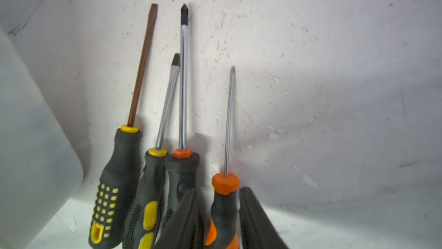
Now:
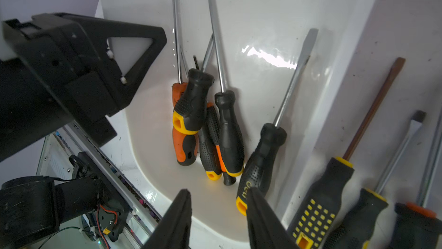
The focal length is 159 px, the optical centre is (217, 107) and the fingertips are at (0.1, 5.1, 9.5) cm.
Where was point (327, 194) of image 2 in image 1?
[108, 169]
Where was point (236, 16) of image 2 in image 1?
out of view
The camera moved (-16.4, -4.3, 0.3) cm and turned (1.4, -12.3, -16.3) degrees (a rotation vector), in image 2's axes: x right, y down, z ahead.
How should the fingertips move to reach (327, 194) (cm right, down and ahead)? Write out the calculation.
Match in image 1: (108, 169)
Lens distortion: small
Corrected for the turn = (108, 169) rotated by (-1.4, 12.3, 16.3) degrees = (140, 141)
Shift in x = 140 − 327 = -187 px
Pixels from centre = 140 − 217 = -77 px
Depth = (focal length × move right − pixels from centre × move ahead) / shift = (159 × (-16.4) − (-77) × 0.3) / (-187) = (-2607.6 − (-23.1)) / (-187) = -2584.5 / (-187) = 13.8 cm
Right of the camera ≈ 9.6 cm
Down from the camera ≈ 7.0 cm
From the fingertips = (right, down, depth) − fingertips = (9.6, 7.0, 13.8) − (0.1, 5.1, 9.5) = (9.5, 1.9, 4.3) cm
Between the fingers? no
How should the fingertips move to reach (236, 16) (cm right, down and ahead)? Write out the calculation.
Match in image 1: out of view, so can't triangulate
Depth ≈ 14.8 cm
Right of the camera ≈ 1.8 cm
Down from the camera ≈ -7.9 cm
From the fingertips = (right, down, depth) − fingertips = (1.8, -7.9, 14.8) − (0.1, 5.1, 9.5) = (1.7, -13.0, 5.3) cm
Between the fingers? no
